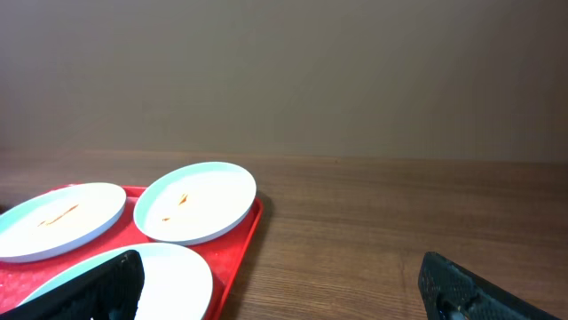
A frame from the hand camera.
finger-to-back plate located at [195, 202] gap (centimeters)	38
